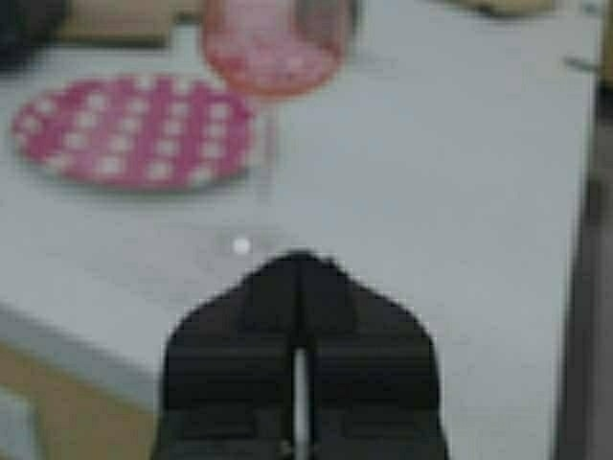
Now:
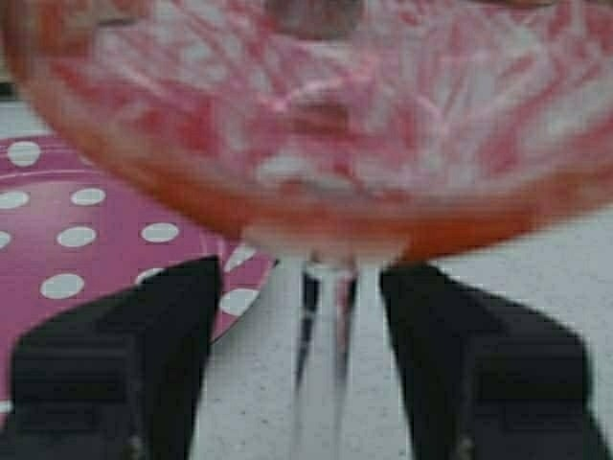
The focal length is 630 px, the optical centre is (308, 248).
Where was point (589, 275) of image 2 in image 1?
[419, 186]
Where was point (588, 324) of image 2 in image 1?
[405, 202]
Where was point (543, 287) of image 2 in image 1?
[394, 187]
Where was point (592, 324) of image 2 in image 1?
[407, 202]
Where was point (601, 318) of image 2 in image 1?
[413, 201]
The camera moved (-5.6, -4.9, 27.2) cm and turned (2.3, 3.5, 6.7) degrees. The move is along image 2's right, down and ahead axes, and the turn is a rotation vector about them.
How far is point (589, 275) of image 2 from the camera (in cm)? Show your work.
Same point in image 1: (419, 186)
Lens distortion: small
With the camera's turn undone = (419, 186) rotated by (-2.3, -3.5, -6.7) degrees = (373, 202)
Parallax in x = 373 - 589 = -216 px
Pixels from centre = 373 - 308 = 65 px
Depth = (focal length · move right - pixels from centre · move ahead) / parallax = (630 · (-5.6) - 65 · 27.2) / (-216) = (-3528 - 1768) / (-216) = -5296 / (-216) = 24.5 cm
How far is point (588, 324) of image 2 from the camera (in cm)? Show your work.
Same point in image 1: (405, 202)
Lens distortion: small
With the camera's turn undone = (405, 202) rotated by (-2.3, -3.5, -6.7) degrees = (361, 219)
Parallax in x = 361 - 588 = -227 px
Pixels from centre = 361 - 308 = 53 px
Depth = (focal length · move right - pixels from centre · move ahead) / parallax = (630 · (-5.6) - 53 · 27.2) / (-227) = (-3528 - 1441.6) / (-227) = -4969.6 / (-227) = 21.9 cm
